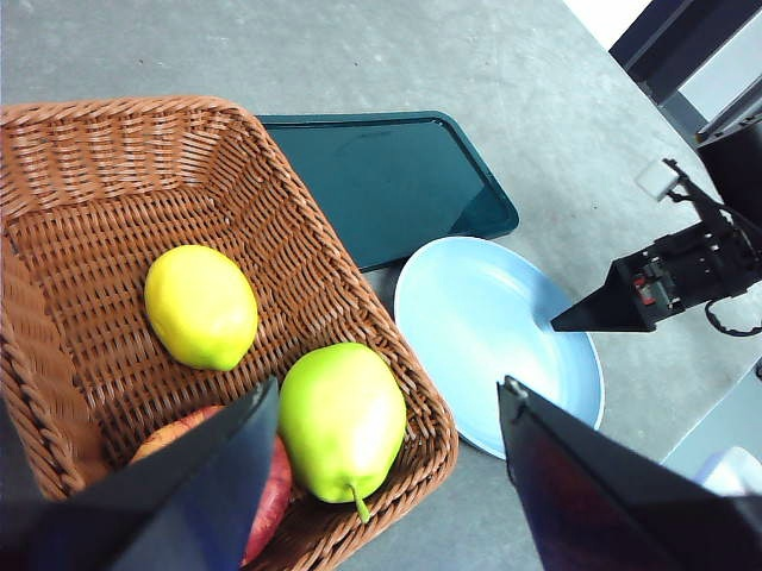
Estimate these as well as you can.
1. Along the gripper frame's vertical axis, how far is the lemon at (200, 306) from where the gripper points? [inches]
It's 1.6 inches down in the gripper's frame.
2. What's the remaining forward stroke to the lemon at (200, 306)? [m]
Roughly 0.152 metres.
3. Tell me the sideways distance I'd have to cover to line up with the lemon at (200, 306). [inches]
Probably 4.0 inches left.
